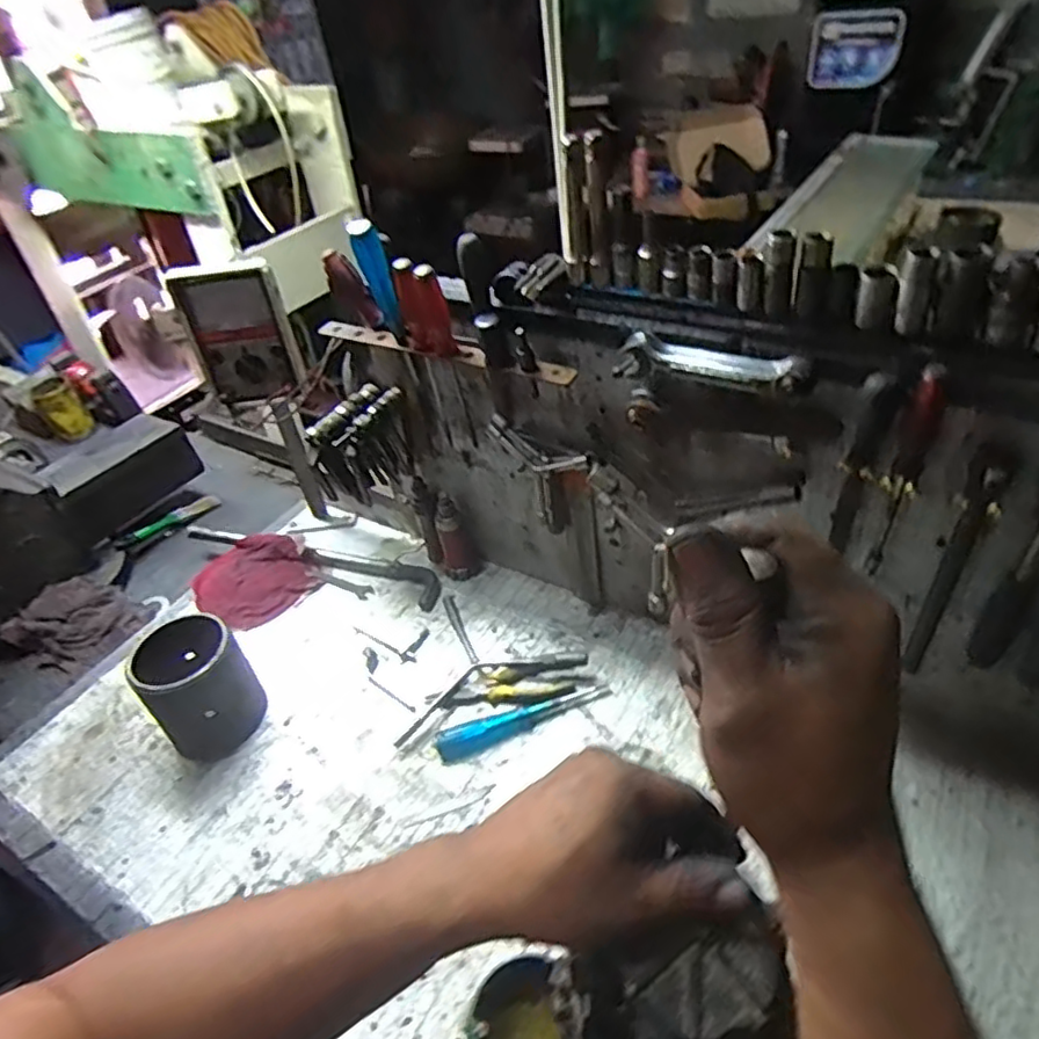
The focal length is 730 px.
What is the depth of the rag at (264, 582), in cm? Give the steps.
Opposite edges: (203, 613), (301, 543)
Real size across the view ≈ 17.2 cm
Size in the image = √((301 − 203)² + (613 − 543)²) = 120 px
Depth = focal length × real size ÷ size in the image = 730 × 17.2 ÷ 120 = 104.6 cm
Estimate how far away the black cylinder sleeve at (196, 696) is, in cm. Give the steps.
Opposite edges: (157, 628), (243, 744)
Real size across the view ≈ 16.3 cm
Size in the image = √((243 − 157)² + (744 − 628)²) = 144 px
Depth = focal length × real size ÷ size in the image = 730 × 16.3 ÷ 144 = 82.6 cm
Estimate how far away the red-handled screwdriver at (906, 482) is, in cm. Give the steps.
Opposite edges: (943, 365), (865, 572)
Real size across the view ≈ 18.0 cm
Size in the image = √((943 − 865)² + (572 − 365)²) = 221 px
Depth = focal length × real size ÷ size in the image = 730 × 18.0 ÷ 221 = 59.5 cm
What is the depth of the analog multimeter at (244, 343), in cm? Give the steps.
Opposite edges: (200, 267), (250, 402)
Real size across the view ≈ 17.5 cm
Size in the image = √((250 − 200)² + (402 − 267)²) = 144 px
Depth = focal length × real size ÷ size in the image = 730 × 17.5 ÷ 144 = 88.7 cm
